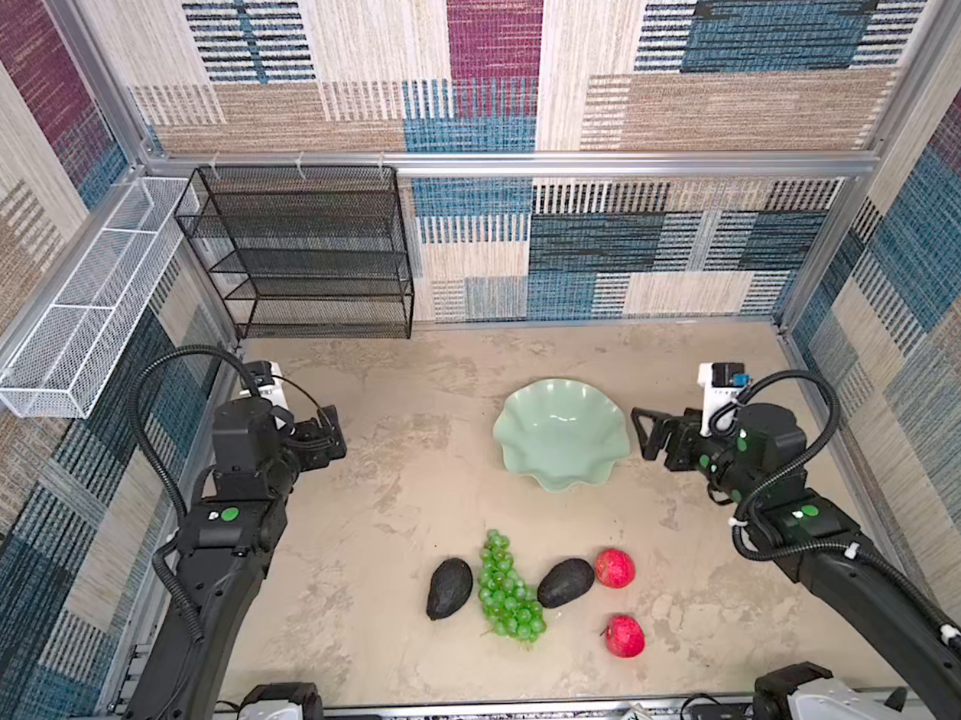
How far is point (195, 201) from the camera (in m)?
0.949
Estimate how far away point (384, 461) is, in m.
1.028
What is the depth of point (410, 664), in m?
0.817
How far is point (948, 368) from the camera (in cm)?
84.0
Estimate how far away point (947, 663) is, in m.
0.448
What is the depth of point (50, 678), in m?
0.748
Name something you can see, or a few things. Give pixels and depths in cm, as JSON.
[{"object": "black wire shelf rack", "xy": [293, 251], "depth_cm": 112.5}]
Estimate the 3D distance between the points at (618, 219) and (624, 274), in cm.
13.7
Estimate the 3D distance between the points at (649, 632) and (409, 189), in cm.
82.0
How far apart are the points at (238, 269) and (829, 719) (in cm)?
114.0
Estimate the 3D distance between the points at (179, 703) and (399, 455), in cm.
62.3
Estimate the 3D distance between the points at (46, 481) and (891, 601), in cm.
95.1
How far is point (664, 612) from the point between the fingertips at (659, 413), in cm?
30.0
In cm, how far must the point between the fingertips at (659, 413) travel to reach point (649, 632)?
31.7
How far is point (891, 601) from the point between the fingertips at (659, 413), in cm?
36.6
